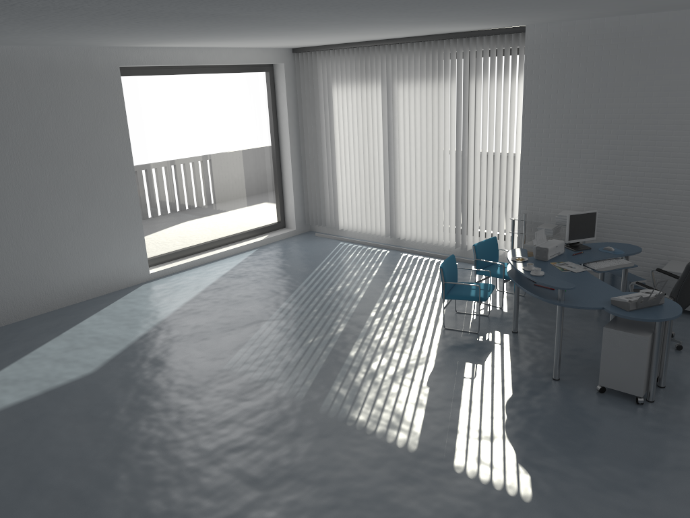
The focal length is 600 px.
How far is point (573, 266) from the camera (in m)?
5.978
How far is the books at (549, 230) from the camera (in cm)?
761.0
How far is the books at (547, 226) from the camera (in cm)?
760.8
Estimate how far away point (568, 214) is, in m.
7.393
